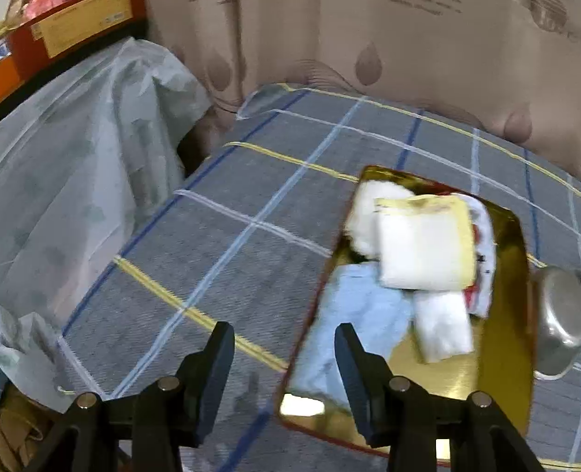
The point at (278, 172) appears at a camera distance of 0.329 m.
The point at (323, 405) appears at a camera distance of 0.171 m.
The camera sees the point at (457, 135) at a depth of 0.381 m.
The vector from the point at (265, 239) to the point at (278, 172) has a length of 0.100 m.
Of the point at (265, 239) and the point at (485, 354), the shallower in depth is the point at (485, 354).
